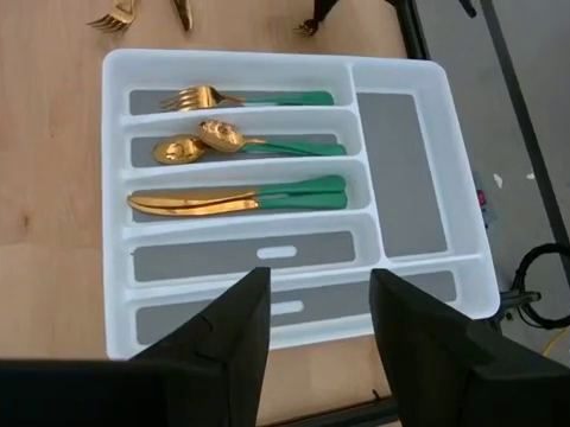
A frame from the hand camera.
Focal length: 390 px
The fork at (x=238, y=97) lies at roughly 0.435 meters from the camera.
The spot at pixel (x=152, y=214) lies at roughly 0.389 meters from the camera.
The spot at pixel (x=11, y=61) lies at roughly 0.400 meters from the camera.
The spot at pixel (x=267, y=220) lies at roughly 0.396 meters from the camera.
The spot at pixel (x=271, y=26) lies at roughly 0.485 meters from the camera.
The spot at pixel (x=282, y=223) lies at roughly 0.405 meters from the camera.
The camera's distance to the spot at pixel (x=257, y=292) comes out to 0.085 meters.
